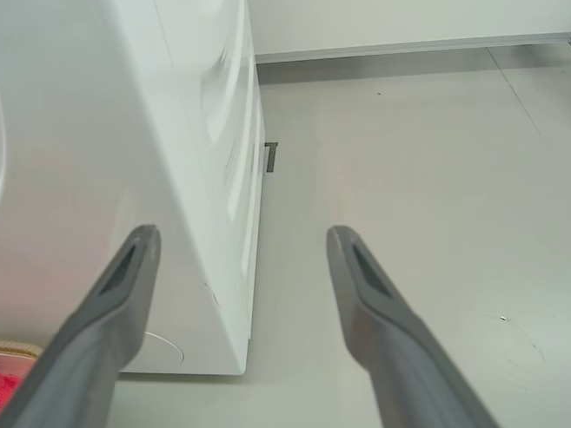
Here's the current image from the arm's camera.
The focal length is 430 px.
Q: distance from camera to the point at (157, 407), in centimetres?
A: about 44.5 centimetres
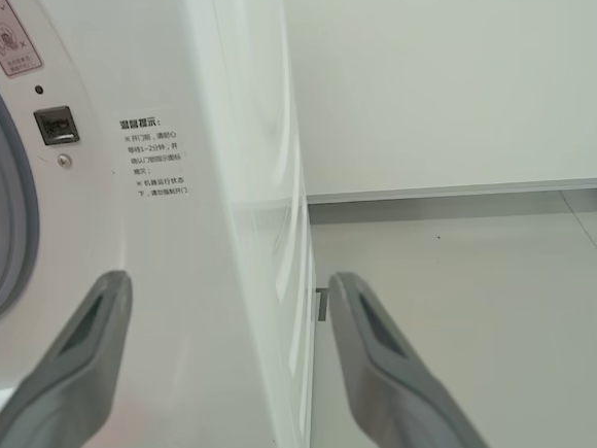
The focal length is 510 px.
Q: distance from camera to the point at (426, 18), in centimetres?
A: about 79.8 centimetres
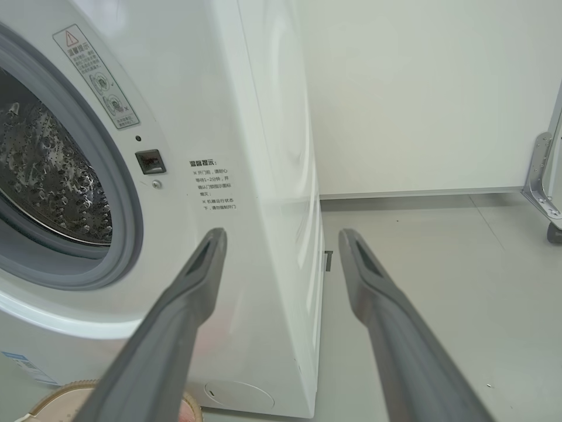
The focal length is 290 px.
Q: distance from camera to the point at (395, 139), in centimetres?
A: about 77.8 centimetres
